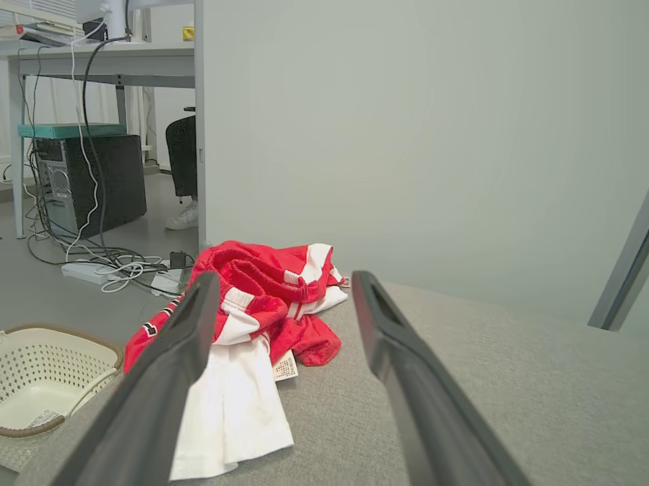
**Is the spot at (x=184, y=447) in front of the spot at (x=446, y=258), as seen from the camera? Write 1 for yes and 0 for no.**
1

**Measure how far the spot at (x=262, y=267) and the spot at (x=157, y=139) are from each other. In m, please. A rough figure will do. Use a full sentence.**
The straight-line distance between the spot at (x=262, y=267) and the spot at (x=157, y=139) is 3.75 m.

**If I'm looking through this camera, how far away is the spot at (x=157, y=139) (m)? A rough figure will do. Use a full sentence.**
From the lens, the spot at (x=157, y=139) is about 3.48 m away.

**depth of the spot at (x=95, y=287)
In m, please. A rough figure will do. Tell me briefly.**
The spot at (x=95, y=287) sits 1.07 m from the camera.

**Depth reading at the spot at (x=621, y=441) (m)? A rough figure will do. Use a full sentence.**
The spot at (x=621, y=441) lies at roughly 0.27 m from the camera.

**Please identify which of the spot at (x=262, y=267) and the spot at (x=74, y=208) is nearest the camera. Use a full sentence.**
Between the spot at (x=74, y=208) and the spot at (x=262, y=267), the nearer to the camera turns out to be the spot at (x=262, y=267).

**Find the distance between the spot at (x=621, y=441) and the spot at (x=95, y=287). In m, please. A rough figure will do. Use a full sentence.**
From the spot at (x=621, y=441) to the spot at (x=95, y=287) it is 1.32 m.

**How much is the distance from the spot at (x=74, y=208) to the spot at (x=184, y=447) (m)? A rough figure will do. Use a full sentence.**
The 3D distance between the spot at (x=74, y=208) and the spot at (x=184, y=447) comes to 1.47 m.

